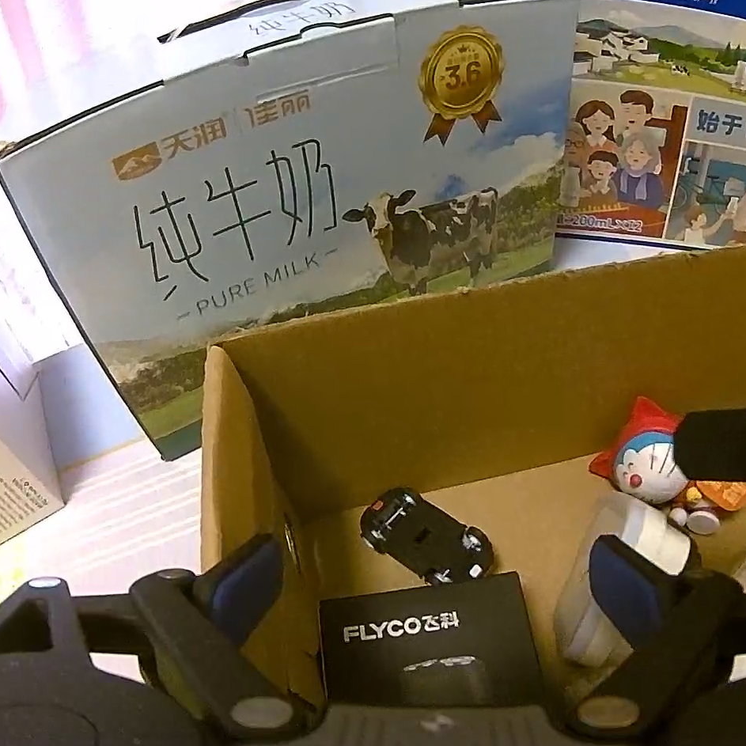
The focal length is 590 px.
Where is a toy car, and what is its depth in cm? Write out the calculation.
Pixel: (403, 524)
Opposite edges: (410, 569), (444, 512)
Apparent span = √((444 - 410)² + (569 - 512)²) = 66 px
Real span ≈ 3.0 cm
Distance from the camera = focal length · real span / apparent span = 590 · 3.0 / 66 = 26.8 cm
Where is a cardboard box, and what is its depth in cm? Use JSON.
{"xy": [345, 142], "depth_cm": 23.8}
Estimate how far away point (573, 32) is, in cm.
25.3
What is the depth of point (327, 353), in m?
0.202
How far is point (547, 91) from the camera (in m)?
0.274
